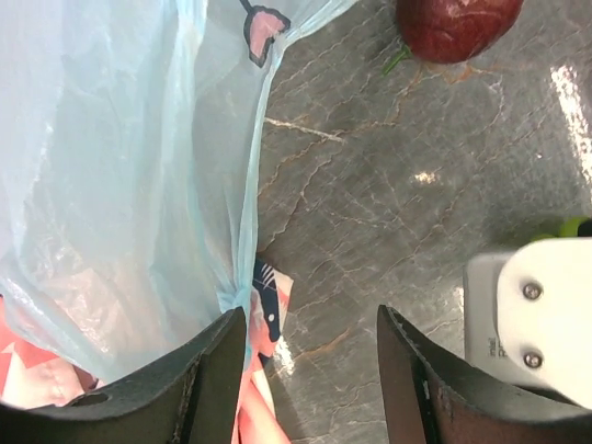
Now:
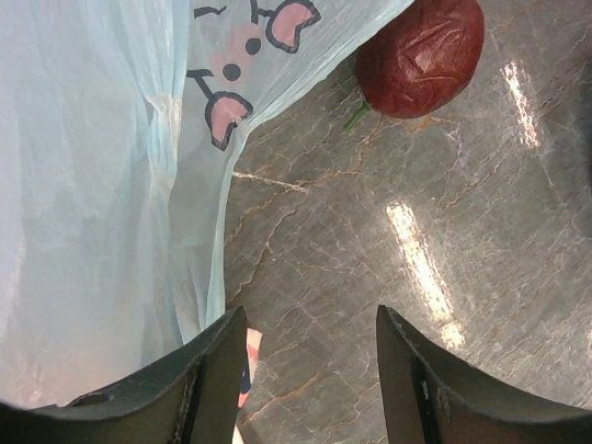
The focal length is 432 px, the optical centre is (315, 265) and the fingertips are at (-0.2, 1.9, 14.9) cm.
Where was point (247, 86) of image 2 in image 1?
[285, 2]
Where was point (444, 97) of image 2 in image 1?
[486, 36]
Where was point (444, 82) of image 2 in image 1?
[486, 19]
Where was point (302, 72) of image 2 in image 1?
out of view
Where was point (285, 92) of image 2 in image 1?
[323, 8]
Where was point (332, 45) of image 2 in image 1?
out of view
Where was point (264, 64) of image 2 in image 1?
out of view
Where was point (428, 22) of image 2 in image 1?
out of view
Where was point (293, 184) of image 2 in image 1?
[329, 134]
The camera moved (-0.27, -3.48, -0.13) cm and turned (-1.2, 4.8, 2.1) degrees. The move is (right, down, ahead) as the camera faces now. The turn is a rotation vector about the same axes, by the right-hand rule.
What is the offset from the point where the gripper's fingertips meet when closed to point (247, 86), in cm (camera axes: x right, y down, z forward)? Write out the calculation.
Match in image 1: (285, 2)
Lens distortion: small
With the camera's turn undone = (285, 2) rotated by (1.2, -4.8, -2.1) degrees = (238, -11)
Disparity in y = -11 - 86 = -97 px
Pixels from centre = -11 - 265 = -276 px
Depth = (focal length * move down - pixels from centre * move ahead) / disparity = (432 * (-3.48) - (-276) * (-0.13)) / (-97) = (-1503.36 - 35.88) / (-97) = -1539.24 / (-97) = 15.9 cm
Right of the camera = (x - centre x) * depth / focal length = (247 - 315) * 15.9 / 432 = -2.5 cm
Down from the camera = (y - centre y) * depth / focal length = (86 - 265) * 15.9 / 432 = -6.6 cm
Offset = (right, down, depth) - fingertips = (-2.5, -6.6, 15.9) - (-0.2, 1.9, 14.9) = (-2.3, -8.5, 1.0) cm
Would closing now pinch that exact spot? no
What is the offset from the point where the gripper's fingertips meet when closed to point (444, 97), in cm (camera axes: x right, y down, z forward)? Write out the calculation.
Match in image 1: (486, 36)
Lens distortion: small
With the camera's turn undone = (486, 36) rotated by (1.2, -4.8, -2.1) degrees = (439, 26)
Disparity in y = 26 - 97 = -71 px
Pixels from centre = 26 - 265 = -239 px
Depth = (focal length * move down - pixels from centre * move ahead) / disparity = (432 * (-3.48) - (-239) * (-0.13)) / (-71) = (-1503.36 - 31.07) / (-71) = -1534.43 / (-71) = 21.6 cm
Right of the camera ~ 6.5 cm
Down from the camera ~ -8.5 cm
Offset = (right, down, depth) - fingertips = (6.5, -8.5, 21.6) - (-0.2, 1.9, 14.9) = (6.7, -10.4, 6.7) cm
Would closing now pinch that exact spot? no
